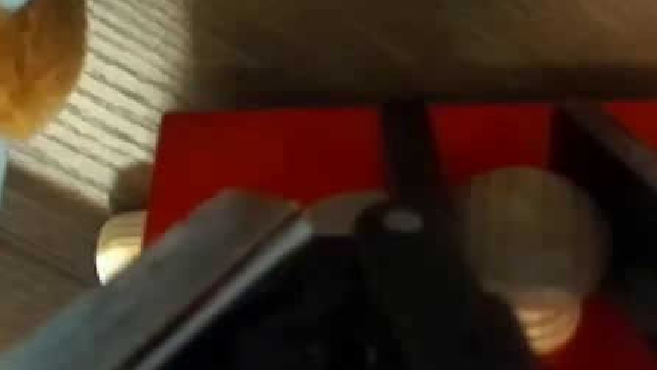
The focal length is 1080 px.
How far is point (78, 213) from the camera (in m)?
0.237
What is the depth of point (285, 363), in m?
0.118
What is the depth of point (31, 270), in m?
0.250
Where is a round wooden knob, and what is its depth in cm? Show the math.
Location: (536, 235)
Opposite edges: (484, 174), (582, 299)
Apparent size = sqrt((582 - 484)^2 + (299 - 174)^2) = 159 px
True size ≈ 2.4 cm
Distance from the camera = focal length * true size / apparent size = 1080 * 2.4 / 159 = 16.3 cm
